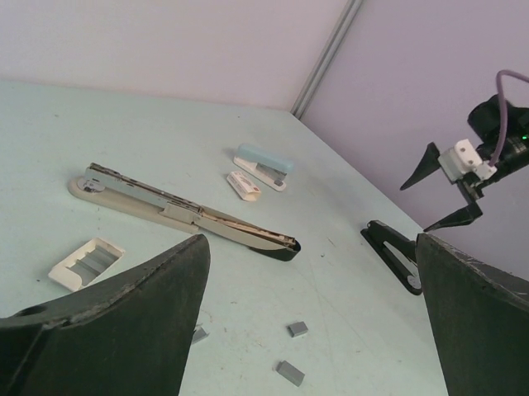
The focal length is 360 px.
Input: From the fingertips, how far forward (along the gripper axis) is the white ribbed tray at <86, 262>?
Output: I'd say 9.2 cm.
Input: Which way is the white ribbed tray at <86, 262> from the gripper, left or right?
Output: The answer is left.
